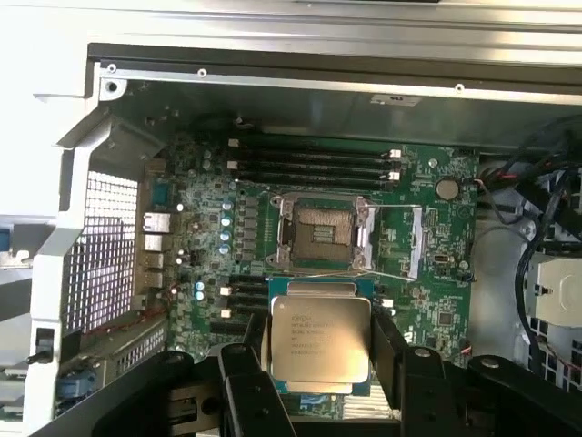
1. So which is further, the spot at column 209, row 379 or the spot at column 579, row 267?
the spot at column 579, row 267
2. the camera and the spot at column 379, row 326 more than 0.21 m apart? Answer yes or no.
no
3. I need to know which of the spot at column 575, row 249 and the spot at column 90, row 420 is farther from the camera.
the spot at column 575, row 249
